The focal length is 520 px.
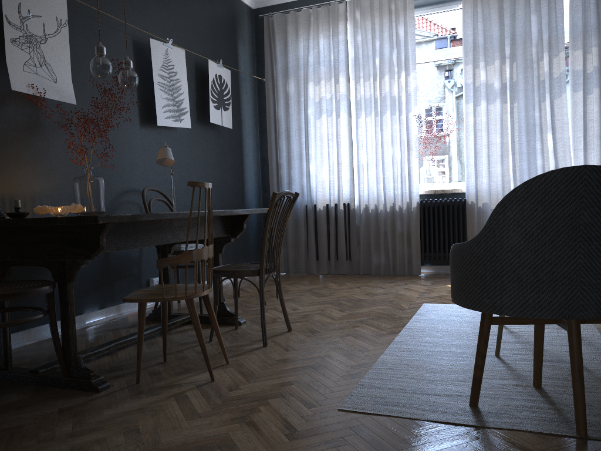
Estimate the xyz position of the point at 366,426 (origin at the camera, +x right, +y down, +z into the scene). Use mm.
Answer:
(216, 629, 1699)

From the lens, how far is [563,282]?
1549 millimetres

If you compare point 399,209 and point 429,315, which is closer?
point 429,315

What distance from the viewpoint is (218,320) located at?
331 centimetres

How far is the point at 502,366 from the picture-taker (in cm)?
224

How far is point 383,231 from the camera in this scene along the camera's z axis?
5207mm

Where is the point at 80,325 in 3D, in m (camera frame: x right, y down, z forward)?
(-1.43, 0.59, 3.37)

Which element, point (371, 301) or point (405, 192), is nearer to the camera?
point (371, 301)

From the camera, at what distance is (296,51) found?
17.9 feet

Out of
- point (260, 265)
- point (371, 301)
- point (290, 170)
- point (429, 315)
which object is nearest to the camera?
point (260, 265)

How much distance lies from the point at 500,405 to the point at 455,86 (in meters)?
4.12

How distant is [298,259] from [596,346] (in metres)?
3.44

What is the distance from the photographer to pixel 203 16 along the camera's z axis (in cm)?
486

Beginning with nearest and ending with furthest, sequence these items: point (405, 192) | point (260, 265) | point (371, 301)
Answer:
point (260, 265), point (371, 301), point (405, 192)

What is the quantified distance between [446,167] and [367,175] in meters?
0.83

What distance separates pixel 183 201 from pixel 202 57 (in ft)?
4.57

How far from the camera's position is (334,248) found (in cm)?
545

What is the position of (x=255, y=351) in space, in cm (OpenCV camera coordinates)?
(-23, 60, 265)

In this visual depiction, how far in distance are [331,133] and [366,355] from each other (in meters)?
3.32

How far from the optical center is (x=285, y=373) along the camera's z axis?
2280 mm

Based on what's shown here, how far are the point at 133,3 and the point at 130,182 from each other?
1.37m

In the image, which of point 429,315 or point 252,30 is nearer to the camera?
point 429,315

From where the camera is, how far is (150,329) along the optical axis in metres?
2.97
